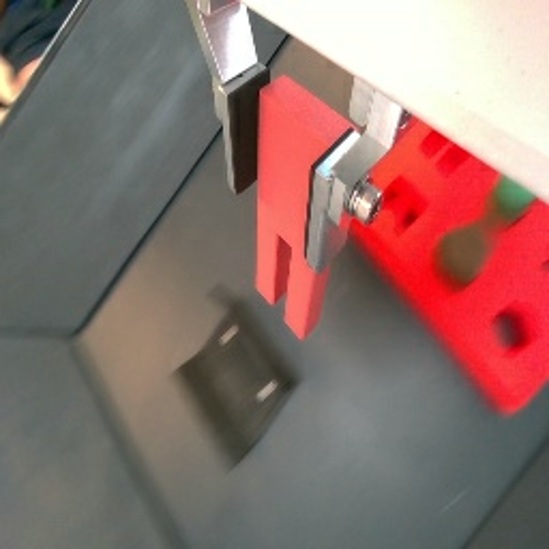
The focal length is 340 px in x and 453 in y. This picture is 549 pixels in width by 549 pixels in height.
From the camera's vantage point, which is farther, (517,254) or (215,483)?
(215,483)

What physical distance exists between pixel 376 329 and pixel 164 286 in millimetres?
305

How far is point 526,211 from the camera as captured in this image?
1.093ft

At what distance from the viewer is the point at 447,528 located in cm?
34.9

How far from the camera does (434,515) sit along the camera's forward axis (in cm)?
35.4

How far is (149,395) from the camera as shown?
47.8 centimetres

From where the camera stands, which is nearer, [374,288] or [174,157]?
[374,288]

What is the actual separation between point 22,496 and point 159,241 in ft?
0.979

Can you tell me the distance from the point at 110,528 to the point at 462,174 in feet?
1.703

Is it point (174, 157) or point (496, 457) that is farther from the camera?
point (174, 157)

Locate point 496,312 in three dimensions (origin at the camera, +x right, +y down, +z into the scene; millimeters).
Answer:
(225, 28, 326)

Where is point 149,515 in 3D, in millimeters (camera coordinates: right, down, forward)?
(-155, 236, 432)

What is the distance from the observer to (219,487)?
42.7 centimetres

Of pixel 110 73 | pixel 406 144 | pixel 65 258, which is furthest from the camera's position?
pixel 65 258

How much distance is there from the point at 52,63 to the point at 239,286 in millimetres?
333

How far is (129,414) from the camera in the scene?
0.482 metres

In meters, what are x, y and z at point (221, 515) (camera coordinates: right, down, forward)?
(-0.058, 0.229, 0.420)

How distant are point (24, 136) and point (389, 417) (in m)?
0.545

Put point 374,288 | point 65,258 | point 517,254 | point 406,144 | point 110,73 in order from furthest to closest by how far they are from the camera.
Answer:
point 65,258 > point 110,73 > point 374,288 > point 406,144 > point 517,254

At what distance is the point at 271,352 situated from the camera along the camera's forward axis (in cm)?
43.2

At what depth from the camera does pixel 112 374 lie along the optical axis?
502 millimetres

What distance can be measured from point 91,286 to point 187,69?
0.287 metres

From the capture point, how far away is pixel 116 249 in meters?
0.514
